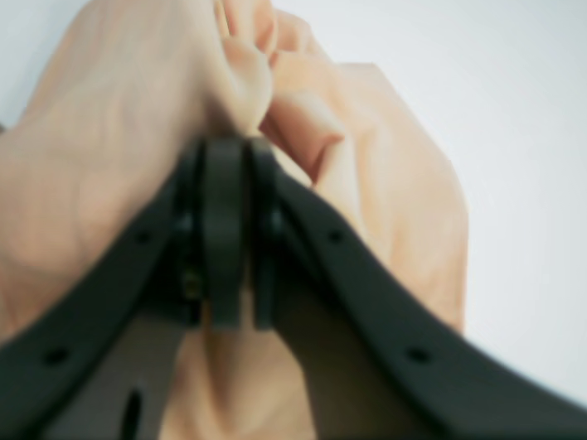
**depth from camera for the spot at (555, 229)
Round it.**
The scene depth at the spot at (555, 229) is 37 centimetres.

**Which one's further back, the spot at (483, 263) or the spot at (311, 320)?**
Between the spot at (483, 263) and the spot at (311, 320), the more distant from the lens is the spot at (483, 263).

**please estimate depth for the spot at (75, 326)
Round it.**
The camera's distance to the spot at (75, 326) comes out to 6 centimetres.

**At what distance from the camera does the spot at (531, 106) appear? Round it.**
The distance between the lens and the spot at (531, 106) is 41 centimetres.

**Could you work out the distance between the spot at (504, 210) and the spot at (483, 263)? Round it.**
A straight line from the spot at (504, 210) to the spot at (483, 263) would be 5 centimetres long.

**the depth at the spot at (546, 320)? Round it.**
The scene depth at the spot at (546, 320) is 34 centimetres.

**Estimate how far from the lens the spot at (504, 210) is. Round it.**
In this image, the depth of the spot at (504, 210) is roughly 37 centimetres.

